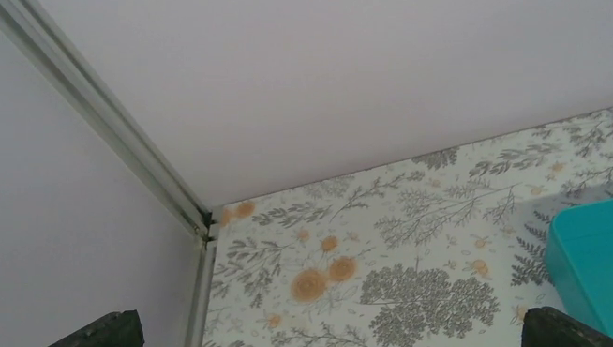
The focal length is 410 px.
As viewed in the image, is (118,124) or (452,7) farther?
(118,124)

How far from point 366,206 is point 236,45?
0.232 meters

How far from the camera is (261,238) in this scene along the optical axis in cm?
50.6

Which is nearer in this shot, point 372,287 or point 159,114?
point 372,287

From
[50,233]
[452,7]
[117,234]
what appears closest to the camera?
[50,233]

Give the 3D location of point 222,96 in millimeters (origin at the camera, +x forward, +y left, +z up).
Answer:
(466, 95, 87)

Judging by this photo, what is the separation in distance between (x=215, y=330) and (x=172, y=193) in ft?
0.632

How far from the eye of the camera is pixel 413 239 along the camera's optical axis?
1.420 ft

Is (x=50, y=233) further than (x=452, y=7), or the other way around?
(x=452, y=7)

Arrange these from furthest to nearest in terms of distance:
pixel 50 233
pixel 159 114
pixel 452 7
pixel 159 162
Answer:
1. pixel 159 162
2. pixel 159 114
3. pixel 452 7
4. pixel 50 233

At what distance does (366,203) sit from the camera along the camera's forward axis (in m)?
0.488

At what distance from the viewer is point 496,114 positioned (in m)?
0.486

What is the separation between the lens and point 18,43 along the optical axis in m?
0.376

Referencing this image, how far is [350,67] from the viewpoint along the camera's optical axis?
44.3 centimetres

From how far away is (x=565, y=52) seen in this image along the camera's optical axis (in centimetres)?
43.1

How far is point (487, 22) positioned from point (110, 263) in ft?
1.507

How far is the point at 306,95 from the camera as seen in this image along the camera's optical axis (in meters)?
0.466

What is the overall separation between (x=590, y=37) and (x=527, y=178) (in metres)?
0.161

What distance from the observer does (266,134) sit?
0.504 m

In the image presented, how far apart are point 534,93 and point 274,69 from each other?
0.304 metres

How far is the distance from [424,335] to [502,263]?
4.14 inches

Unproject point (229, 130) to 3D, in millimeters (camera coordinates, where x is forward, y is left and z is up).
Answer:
(499, 94, 52)

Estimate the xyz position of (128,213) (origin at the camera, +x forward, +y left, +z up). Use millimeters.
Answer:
(468, 202, -46)
